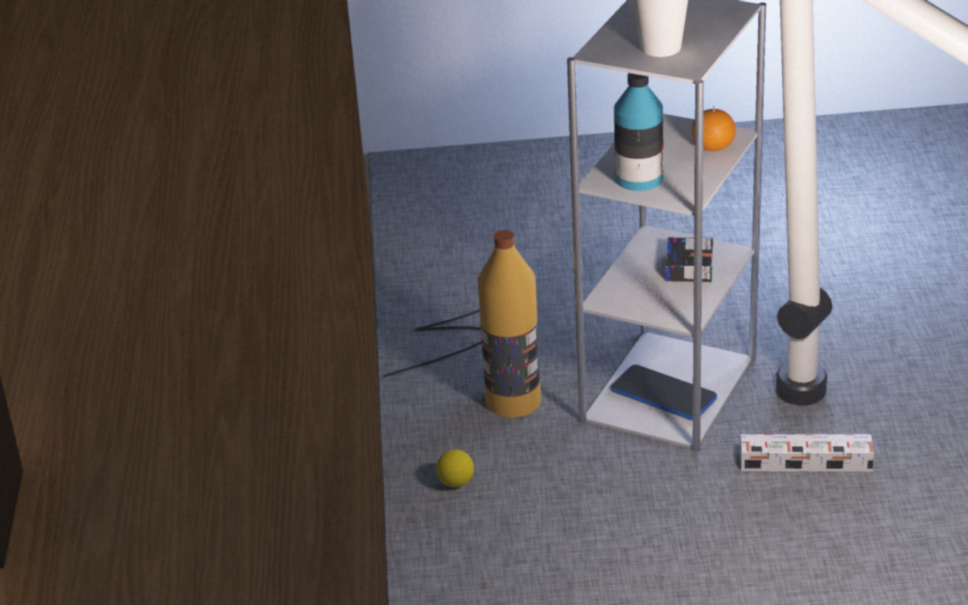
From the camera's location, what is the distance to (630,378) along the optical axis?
310.9 centimetres

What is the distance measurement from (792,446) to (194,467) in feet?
5.790

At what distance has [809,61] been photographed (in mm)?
2751

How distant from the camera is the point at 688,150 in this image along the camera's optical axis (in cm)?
288.3

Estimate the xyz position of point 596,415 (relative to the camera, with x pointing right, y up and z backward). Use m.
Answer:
(0.176, -0.177, -3.048)

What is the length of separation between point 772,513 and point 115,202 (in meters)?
2.848

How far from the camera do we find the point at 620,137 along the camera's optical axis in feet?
9.055

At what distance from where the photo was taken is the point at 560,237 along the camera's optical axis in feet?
11.459

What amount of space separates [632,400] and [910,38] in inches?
43.04

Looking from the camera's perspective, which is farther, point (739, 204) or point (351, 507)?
point (351, 507)

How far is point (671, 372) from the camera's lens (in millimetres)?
3130

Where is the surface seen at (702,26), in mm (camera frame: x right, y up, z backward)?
(308, 389, -2752)

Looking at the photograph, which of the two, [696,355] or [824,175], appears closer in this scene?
[696,355]

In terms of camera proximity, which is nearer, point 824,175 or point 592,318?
point 592,318

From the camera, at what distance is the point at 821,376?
10.011ft

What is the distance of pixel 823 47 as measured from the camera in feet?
12.218

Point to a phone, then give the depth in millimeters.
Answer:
(661,391), 3077 millimeters

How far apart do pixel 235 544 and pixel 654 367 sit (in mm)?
1279

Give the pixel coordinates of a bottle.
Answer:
(509, 330)
